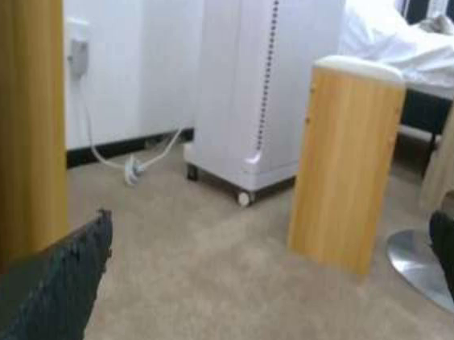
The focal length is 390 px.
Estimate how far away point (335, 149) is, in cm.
102.2
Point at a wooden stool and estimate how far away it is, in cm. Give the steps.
Pixel: (357, 95)
Edges: (301, 154), (387, 172)
Size in pixels = √((387 - 301)² + (172 - 154)²) = 88 px
Actual size ≈ 22.6 cm
Depth = focal length · actual size / size in pixels = 390 · 22.6 / 88 = 100.2 cm
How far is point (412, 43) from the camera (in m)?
2.122
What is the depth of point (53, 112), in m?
0.568
